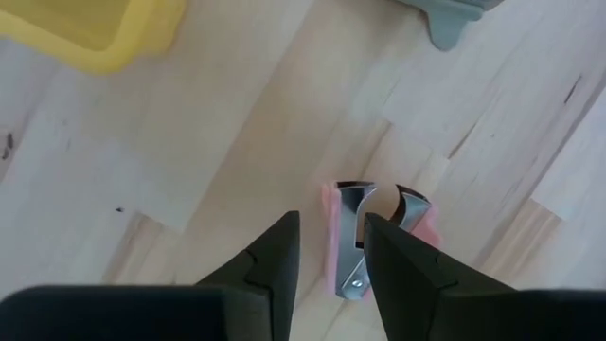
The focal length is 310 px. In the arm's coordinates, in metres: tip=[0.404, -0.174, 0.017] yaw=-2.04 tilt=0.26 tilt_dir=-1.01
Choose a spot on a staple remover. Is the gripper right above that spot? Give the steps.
Staple remover: pixel (347, 232)
Spot straight below the gripper: (320, 208)
Gap right in the picture ≈ 0.010 m
Gap up in the picture ≈ -0.009 m
Picture right, in the arm's axes = (cos(yaw), sin(yaw)) = (cos(-2.04), sin(-2.04)) = (-0.452, -0.892)
Picture up, in the arm's axes = (-sin(yaw), cos(yaw)) = (0.892, -0.452)
Move = gap right × picture right + gap up × picture up = 0.010 × (-0.452, -0.892) + (-0.009) × (0.892, -0.452) = (-0.013, -0.005) m
New position = tip + move = (0.404, -0.174) + (-0.013, -0.005) = (0.391, -0.179) m
Length of the move = √((-0.013)² + (-0.005)²) = 0.014 m
Lined up (within 0.02 m)? 0.014 < 0.02, so yes
